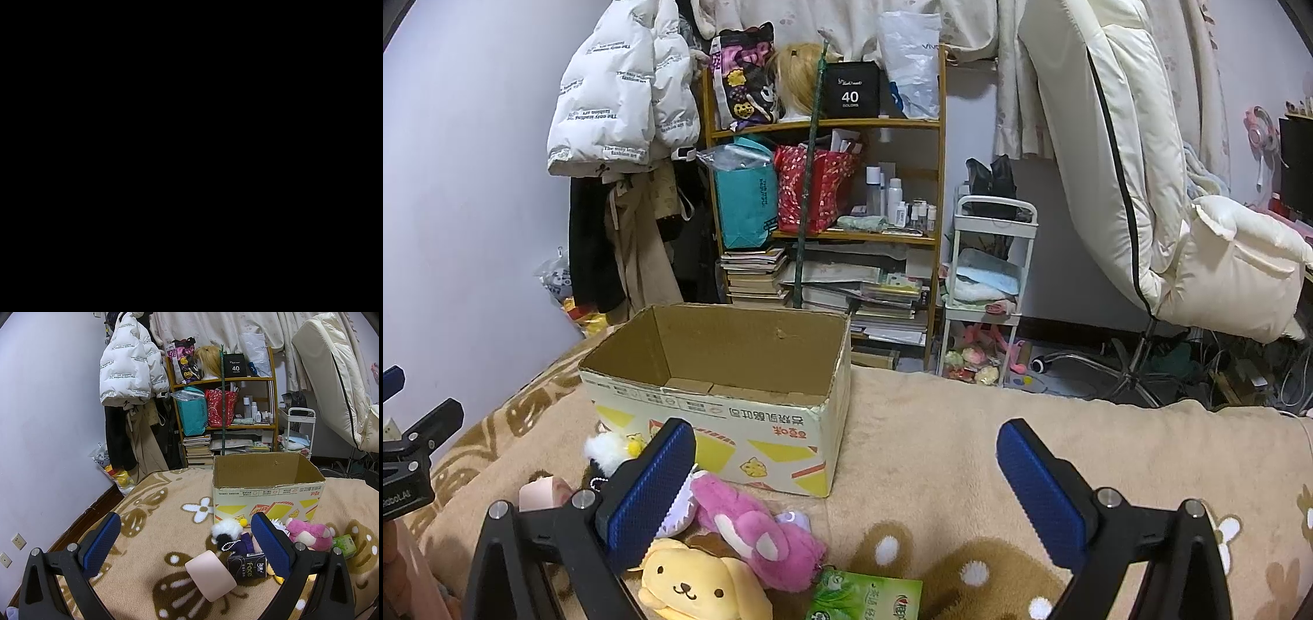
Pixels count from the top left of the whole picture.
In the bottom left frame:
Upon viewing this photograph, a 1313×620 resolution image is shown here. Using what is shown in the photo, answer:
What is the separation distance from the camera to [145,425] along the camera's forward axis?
1029mm

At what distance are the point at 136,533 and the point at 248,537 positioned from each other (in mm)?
261

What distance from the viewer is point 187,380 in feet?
3.031

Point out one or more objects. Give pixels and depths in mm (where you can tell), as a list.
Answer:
- black tissue pack (248, 565): 201 mm
- pale pink soft roll (211, 575): 186 mm
- green tissue pack (345, 546)
- pink plush (309, 535): 198 mm
- white-and-black fluffy plush (225, 531): 258 mm
- open cardboard box (266, 503): 263 mm

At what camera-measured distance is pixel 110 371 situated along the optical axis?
0.613 m

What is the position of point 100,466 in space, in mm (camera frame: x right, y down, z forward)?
(-670, 1, 1038)

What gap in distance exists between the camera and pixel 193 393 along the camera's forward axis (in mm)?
924

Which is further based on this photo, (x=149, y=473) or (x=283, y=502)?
(x=149, y=473)

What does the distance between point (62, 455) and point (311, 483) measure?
1.224 meters

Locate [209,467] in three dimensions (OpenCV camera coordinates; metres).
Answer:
(0.148, 0.013, 1.167)

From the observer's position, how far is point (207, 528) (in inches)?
12.63

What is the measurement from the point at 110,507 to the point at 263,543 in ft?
4.385

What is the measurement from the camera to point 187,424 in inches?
40.09

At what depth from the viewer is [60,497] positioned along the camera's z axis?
0.770 m

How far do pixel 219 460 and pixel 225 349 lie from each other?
0.955 meters

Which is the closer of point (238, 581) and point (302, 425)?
point (238, 581)

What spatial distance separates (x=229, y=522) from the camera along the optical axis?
0.878 feet

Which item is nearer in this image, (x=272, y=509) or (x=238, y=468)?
(x=272, y=509)
